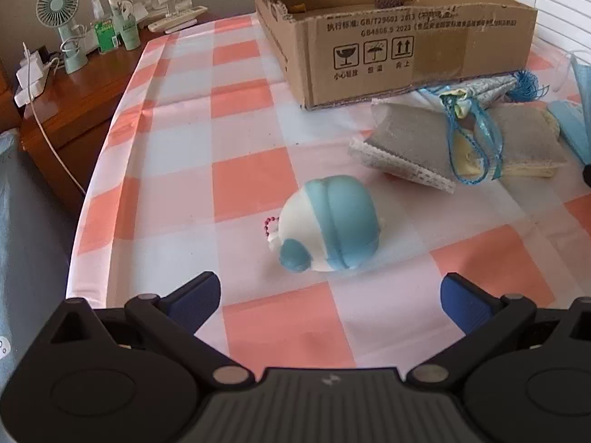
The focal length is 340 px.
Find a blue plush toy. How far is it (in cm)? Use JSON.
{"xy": [328, 227], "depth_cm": 14.5}
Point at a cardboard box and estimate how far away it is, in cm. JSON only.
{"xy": [340, 50], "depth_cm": 23.6}
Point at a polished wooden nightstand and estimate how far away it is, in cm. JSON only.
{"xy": [78, 103], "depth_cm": 44.2}
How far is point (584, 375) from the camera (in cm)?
4.8
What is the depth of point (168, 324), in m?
0.076
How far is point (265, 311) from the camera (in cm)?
15.8
